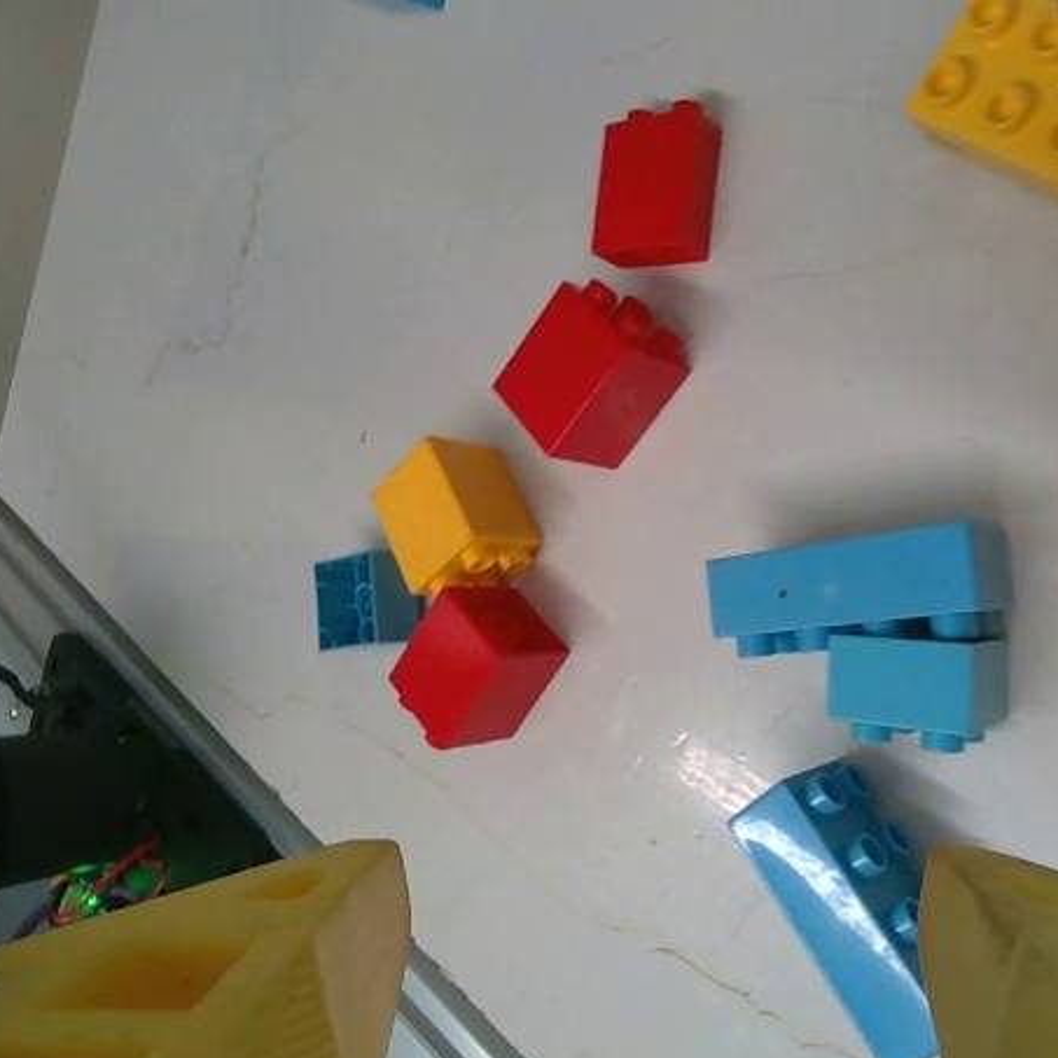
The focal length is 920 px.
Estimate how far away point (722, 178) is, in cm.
26.1
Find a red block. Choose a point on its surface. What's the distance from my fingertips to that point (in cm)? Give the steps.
Where the fingertips would meet: at (664, 888), depth ≈ 9.4 cm
Red block: at (482, 655), depth ≈ 26.4 cm
Ahead = object depth − fingertip depth = 26.4 − 9.4 = 17.0 cm
Right of the fingertips ≈ -5.0 cm
Down from the fingertips ≈ -0.6 cm
Distance = √(ahead² + right² + down²) = √(17.0² + (-5.0)² + (-0.6)²) = 17.7 cm
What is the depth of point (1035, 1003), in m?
0.068
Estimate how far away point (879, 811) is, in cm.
22.7
